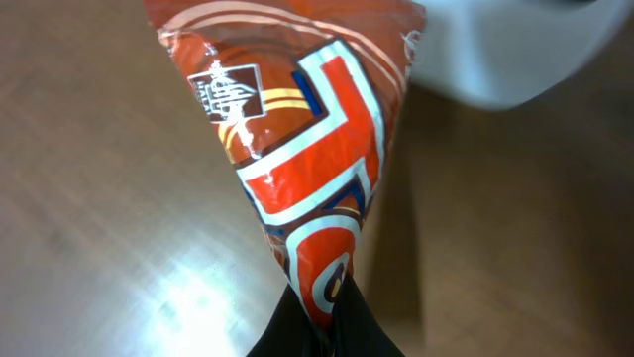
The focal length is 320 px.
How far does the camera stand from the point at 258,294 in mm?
186

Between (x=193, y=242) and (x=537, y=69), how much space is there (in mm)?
223

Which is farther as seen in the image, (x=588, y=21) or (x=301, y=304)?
(x=588, y=21)

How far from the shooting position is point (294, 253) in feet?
0.218

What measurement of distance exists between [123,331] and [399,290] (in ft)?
0.541

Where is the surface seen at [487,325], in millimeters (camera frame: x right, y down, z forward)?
(100, 85, 183)

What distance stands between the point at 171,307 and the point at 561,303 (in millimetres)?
225

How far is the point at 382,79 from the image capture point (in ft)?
0.233

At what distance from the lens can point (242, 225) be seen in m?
0.187

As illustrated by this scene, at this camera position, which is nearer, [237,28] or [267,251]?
[237,28]

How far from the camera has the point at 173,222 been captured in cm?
18.9

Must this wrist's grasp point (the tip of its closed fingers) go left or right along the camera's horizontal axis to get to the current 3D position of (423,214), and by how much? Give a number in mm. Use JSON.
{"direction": "right", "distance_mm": 63}

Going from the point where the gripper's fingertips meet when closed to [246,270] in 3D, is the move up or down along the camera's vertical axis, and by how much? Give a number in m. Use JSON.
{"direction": "down", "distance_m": 0.019}

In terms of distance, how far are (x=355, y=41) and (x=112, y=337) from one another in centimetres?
21.6

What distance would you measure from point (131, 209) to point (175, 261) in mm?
41

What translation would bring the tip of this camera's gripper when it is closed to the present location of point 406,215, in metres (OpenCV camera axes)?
(0.053, -0.013, 0.089)

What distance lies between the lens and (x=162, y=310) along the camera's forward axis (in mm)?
188

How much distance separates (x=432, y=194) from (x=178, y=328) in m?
0.167

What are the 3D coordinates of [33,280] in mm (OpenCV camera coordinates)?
(-170, 62, 192)

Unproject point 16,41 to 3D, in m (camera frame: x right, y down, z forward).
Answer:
(-0.182, -0.083, 0.195)

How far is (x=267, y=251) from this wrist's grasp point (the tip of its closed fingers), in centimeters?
9.6

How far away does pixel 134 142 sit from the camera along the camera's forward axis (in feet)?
0.627

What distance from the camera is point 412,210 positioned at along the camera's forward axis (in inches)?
7.25

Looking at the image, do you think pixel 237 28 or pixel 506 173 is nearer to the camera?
pixel 237 28

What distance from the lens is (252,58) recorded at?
0.066 meters
